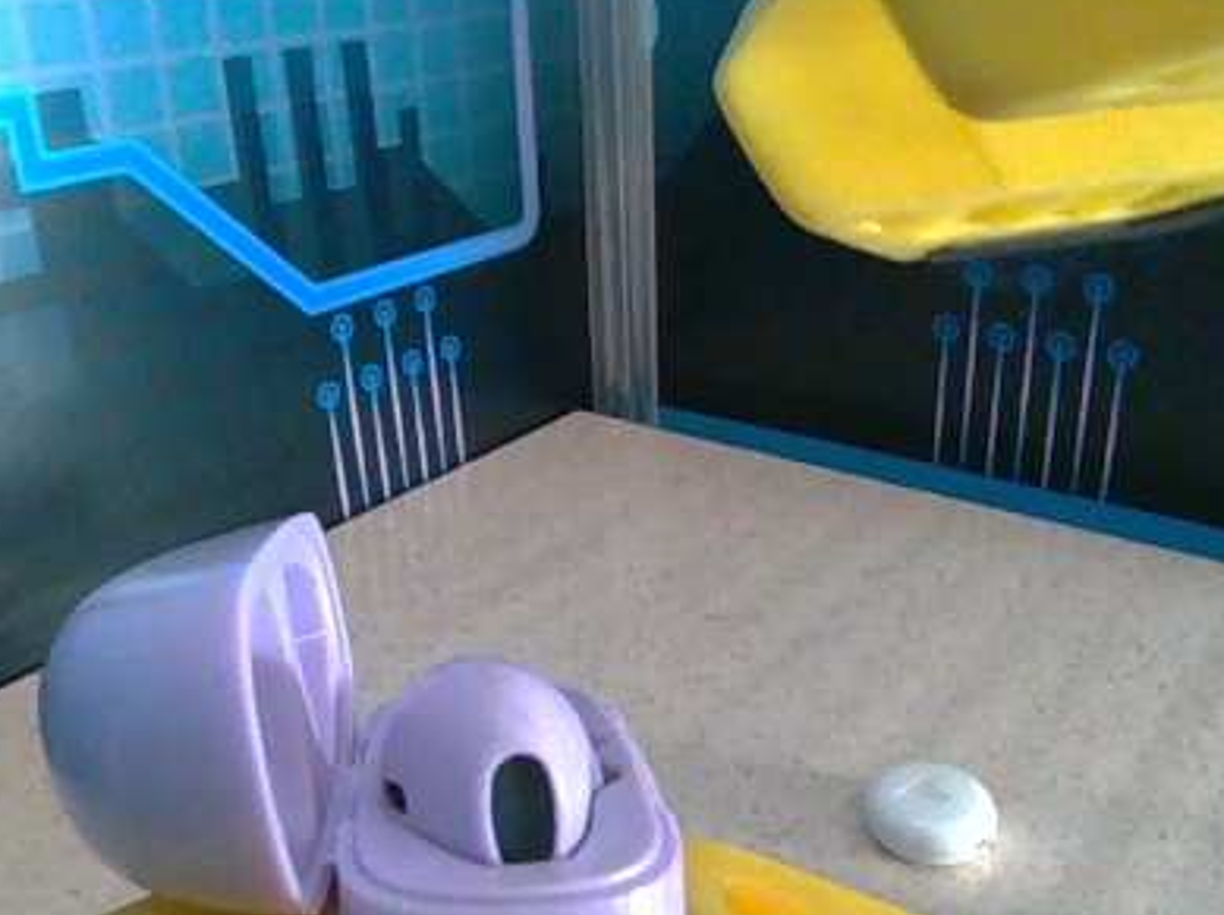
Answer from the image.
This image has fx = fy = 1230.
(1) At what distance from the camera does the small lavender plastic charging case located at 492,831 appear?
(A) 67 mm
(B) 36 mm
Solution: A
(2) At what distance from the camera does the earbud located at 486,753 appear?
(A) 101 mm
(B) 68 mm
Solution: B
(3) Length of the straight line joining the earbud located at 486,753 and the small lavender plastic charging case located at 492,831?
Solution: 4 mm
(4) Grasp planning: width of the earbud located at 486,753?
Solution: 12 mm
